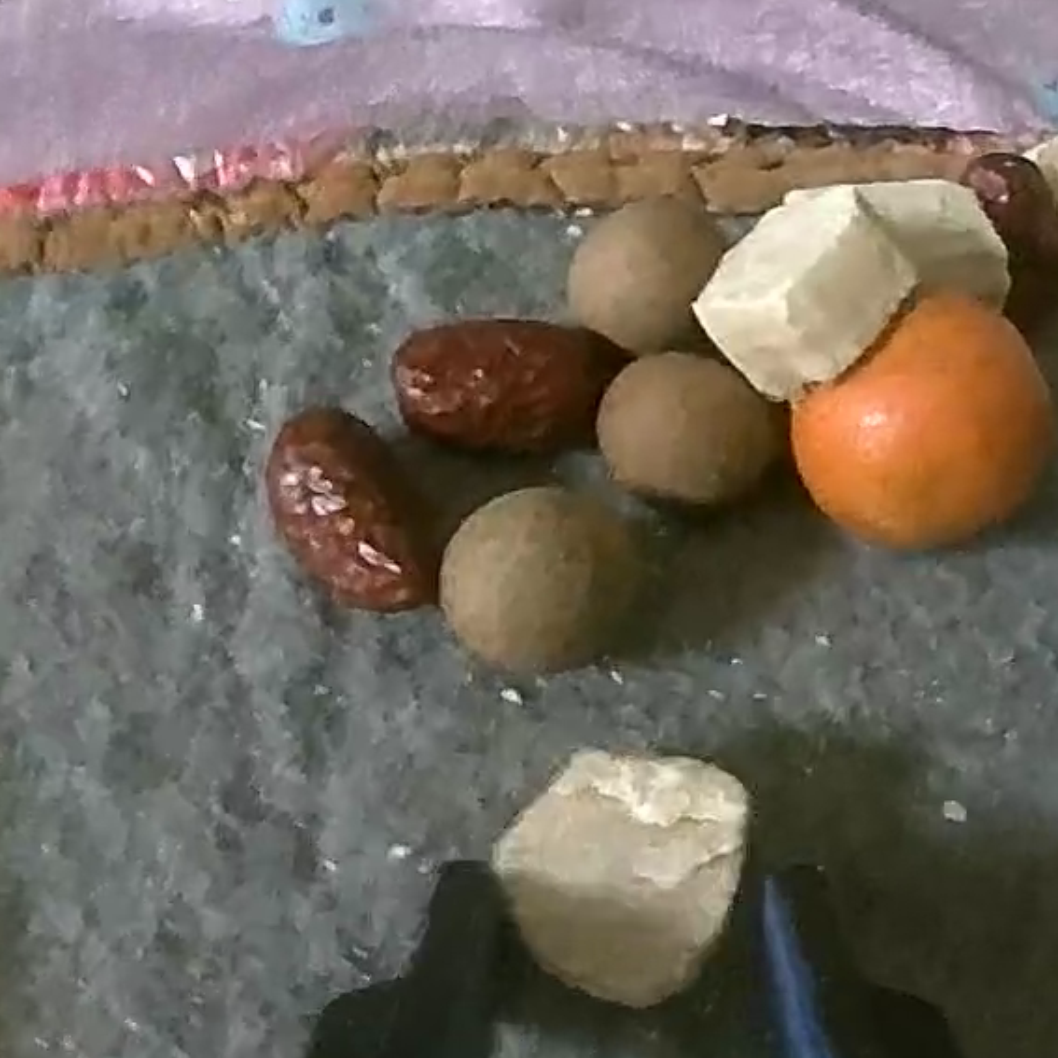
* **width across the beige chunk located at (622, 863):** 1.0 inches
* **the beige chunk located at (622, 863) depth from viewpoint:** 4.6 inches
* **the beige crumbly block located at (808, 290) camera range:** 5.2 inches
